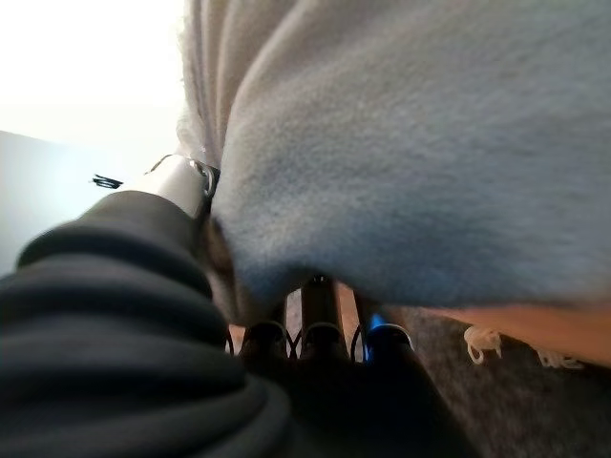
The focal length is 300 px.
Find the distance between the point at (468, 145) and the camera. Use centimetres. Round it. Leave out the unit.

5

